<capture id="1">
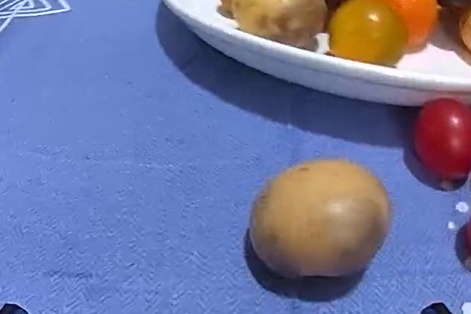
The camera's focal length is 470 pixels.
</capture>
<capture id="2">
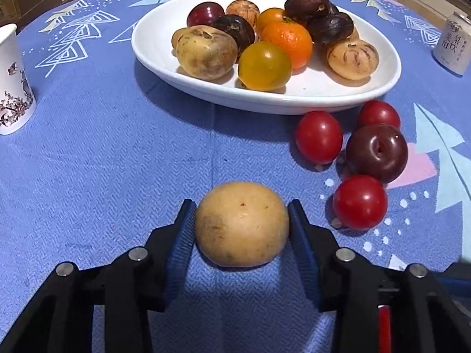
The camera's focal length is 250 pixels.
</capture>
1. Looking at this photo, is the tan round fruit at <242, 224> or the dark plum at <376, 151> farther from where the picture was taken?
I'd go with the dark plum.
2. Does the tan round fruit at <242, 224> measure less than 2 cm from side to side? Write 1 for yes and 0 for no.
0
